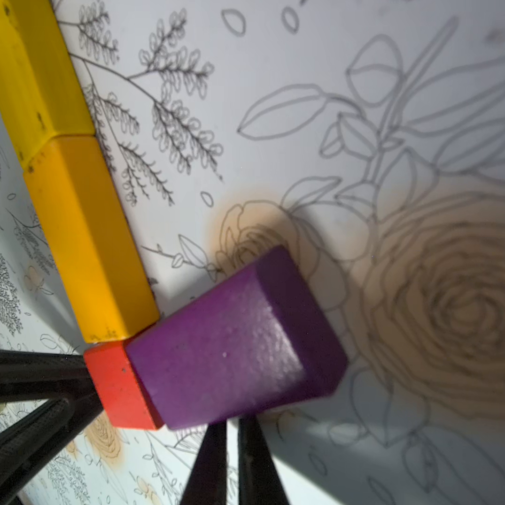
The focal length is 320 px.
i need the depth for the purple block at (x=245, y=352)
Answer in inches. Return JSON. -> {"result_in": 2.7}
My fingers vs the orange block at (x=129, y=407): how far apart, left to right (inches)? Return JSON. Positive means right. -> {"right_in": -1.3}
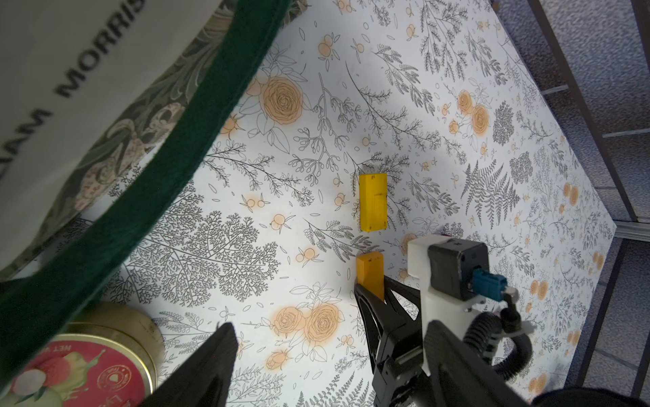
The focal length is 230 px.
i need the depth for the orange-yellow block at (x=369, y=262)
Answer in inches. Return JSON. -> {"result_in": 10.0}
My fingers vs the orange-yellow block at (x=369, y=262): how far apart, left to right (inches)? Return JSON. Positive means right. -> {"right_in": 1.8}
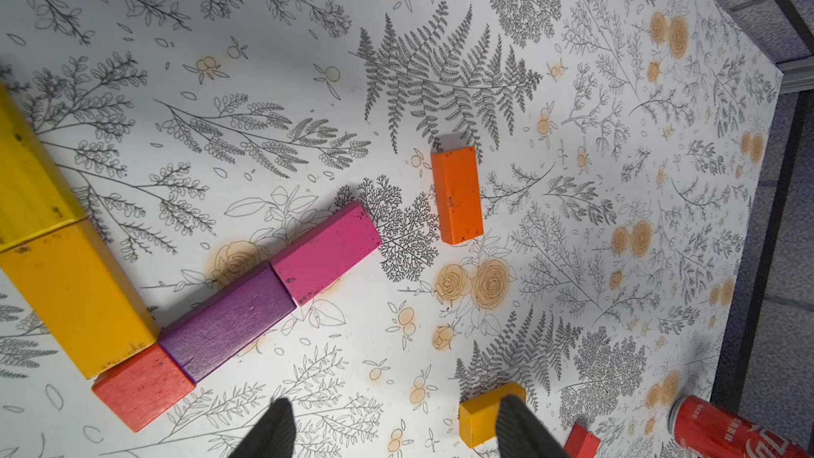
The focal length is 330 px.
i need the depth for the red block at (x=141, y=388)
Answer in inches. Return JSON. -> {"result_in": 6.2}
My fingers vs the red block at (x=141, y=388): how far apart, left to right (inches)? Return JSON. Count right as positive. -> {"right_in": -4.7}
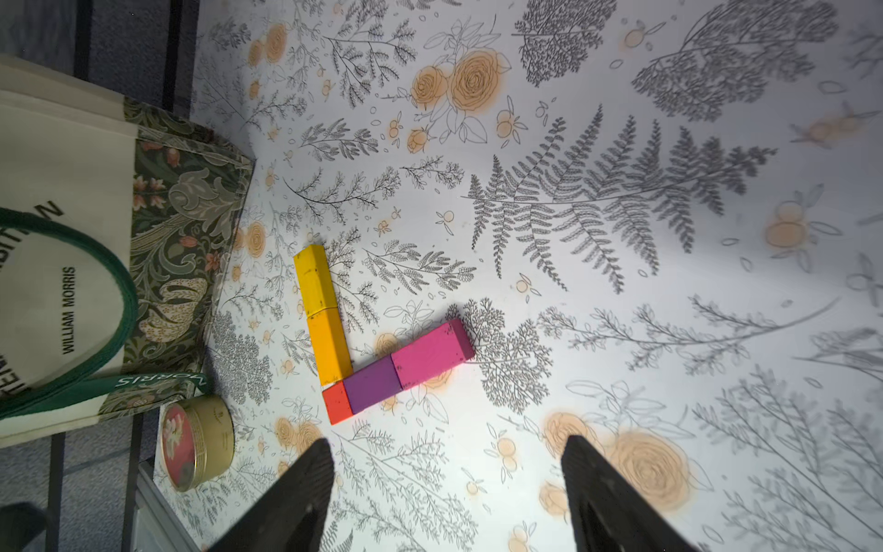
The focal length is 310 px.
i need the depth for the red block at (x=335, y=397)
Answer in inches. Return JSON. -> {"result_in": 10.6}
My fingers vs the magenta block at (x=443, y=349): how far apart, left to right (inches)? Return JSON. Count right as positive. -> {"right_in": -0.1}
